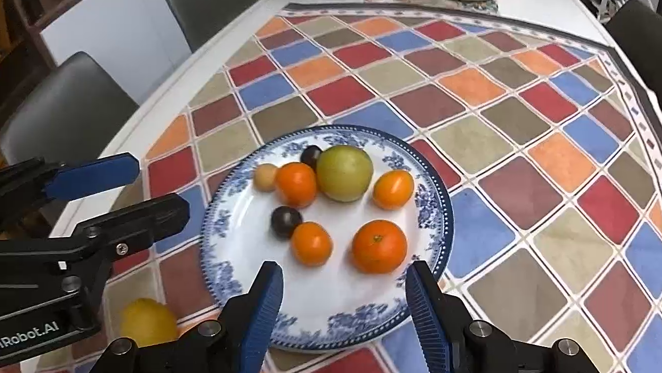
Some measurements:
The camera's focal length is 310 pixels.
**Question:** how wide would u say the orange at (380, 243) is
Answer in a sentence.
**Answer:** That'd be about 40mm.

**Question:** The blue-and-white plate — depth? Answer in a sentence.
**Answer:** It's about 218mm away.

